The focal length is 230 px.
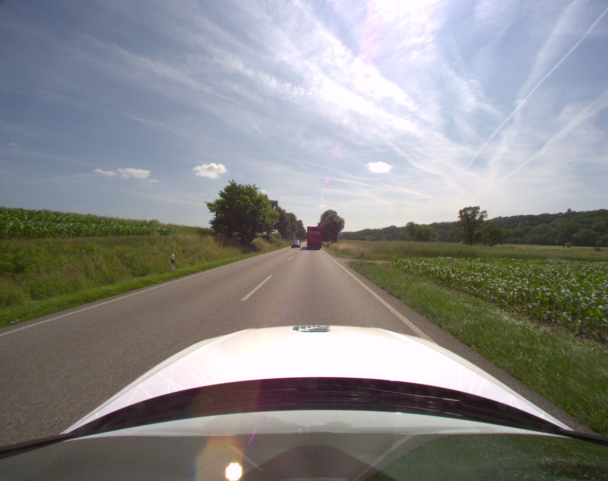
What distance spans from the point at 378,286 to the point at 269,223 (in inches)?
1063

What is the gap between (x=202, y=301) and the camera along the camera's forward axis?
19.1 feet

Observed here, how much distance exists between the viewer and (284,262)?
1578 centimetres

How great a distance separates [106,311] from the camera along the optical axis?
5210 mm

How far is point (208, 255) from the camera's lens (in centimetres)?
1895

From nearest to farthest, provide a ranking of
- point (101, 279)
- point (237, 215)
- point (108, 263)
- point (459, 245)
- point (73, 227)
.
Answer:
point (101, 279) < point (108, 263) < point (73, 227) < point (459, 245) < point (237, 215)

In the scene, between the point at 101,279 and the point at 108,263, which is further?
the point at 108,263

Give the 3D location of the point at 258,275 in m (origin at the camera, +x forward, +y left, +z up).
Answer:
(10.07, 2.22, -1.59)

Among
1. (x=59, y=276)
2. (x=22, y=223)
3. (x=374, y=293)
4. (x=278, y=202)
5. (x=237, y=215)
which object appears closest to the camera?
(x=374, y=293)

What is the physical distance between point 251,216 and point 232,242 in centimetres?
425

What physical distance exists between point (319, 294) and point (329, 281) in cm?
200

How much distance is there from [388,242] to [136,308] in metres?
25.1

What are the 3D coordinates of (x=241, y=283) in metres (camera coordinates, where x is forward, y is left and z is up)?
(8.23, 2.43, -1.59)

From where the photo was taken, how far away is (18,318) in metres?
4.61

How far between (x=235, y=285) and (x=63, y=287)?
16.8 ft

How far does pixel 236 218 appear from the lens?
29.1 m

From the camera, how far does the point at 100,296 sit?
6.34 meters

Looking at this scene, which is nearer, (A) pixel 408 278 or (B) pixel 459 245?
(A) pixel 408 278

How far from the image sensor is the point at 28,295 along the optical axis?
6.25m

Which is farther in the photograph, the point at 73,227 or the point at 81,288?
the point at 73,227

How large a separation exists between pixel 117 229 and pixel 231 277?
35.9 feet

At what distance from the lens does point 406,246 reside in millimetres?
23361

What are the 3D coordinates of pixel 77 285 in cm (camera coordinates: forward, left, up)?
(741, 751, -147)
